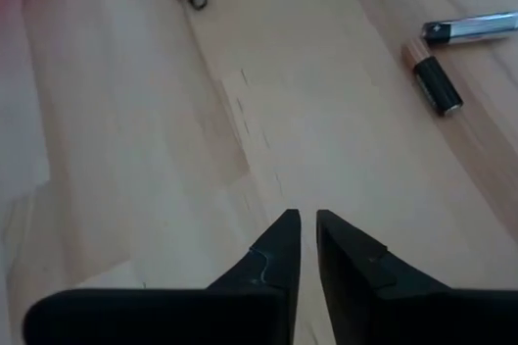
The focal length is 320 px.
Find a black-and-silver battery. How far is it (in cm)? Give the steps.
Position in the image: (472, 29)
Edge pixels: (470, 16), (474, 42)
Span in the image = sqrt((474 - 470)^2 + (42 - 16)^2) = 26 px
True span ≈ 1.4 cm
Distance from the camera = focal length * true span / span in the image = 320 * 1.4 / 26 = 17.2 cm
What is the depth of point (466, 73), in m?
0.183
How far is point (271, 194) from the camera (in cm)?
18.8
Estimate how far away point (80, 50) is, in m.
0.252
